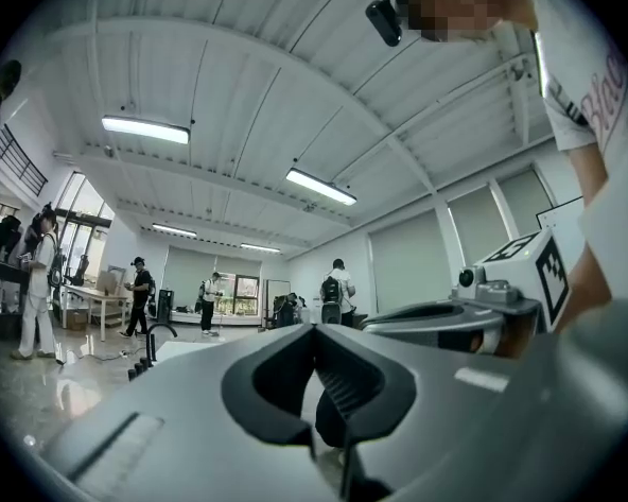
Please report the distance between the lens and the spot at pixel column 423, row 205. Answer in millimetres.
Around 2438mm.
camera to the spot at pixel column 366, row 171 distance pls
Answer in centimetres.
Its depth is about 212.5cm.
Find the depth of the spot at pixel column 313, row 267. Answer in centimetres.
Around 468.6cm.
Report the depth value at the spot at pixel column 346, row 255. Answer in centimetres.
376.5cm.
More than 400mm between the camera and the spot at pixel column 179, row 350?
Yes.
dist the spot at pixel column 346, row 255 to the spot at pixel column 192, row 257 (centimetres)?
I'd say 431.6cm.
